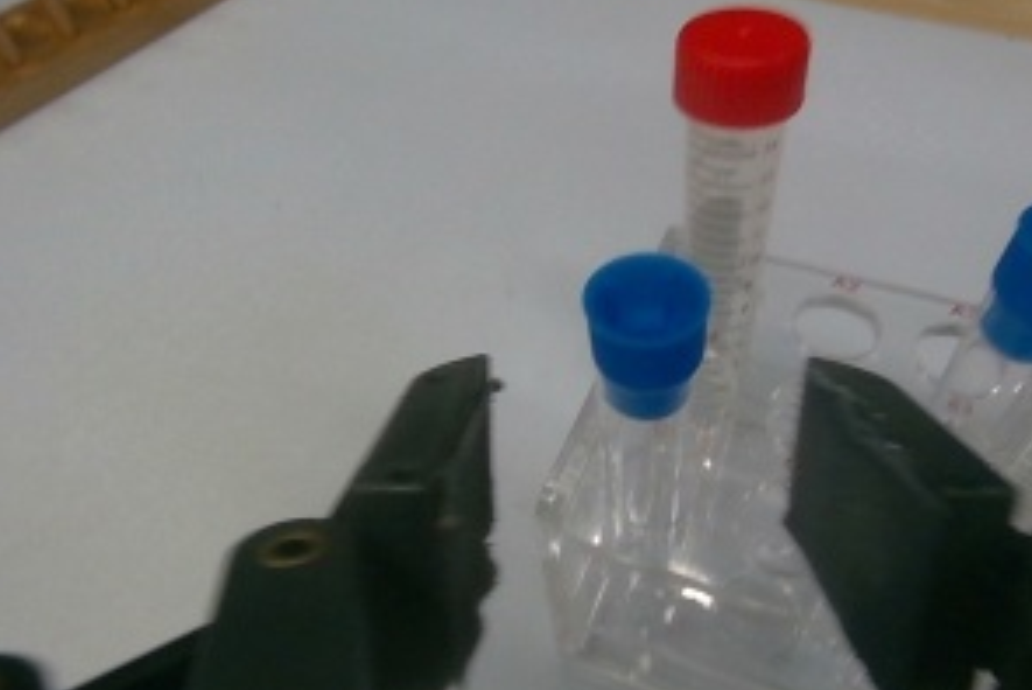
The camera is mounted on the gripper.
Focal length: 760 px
Grasp planning: width of the tall red-capped tube located at (739,117)?
1.9 centimetres
Which of the wooden tube rack and the tall red-capped tube located at (739,117) is the camera farther from?
a. the tall red-capped tube b. the wooden tube rack
b
The tall red-capped tube located at (739,117) from the short blue-capped tube located at (645,334), distance?
a. 4.5 centimetres b. 7.2 centimetres
a
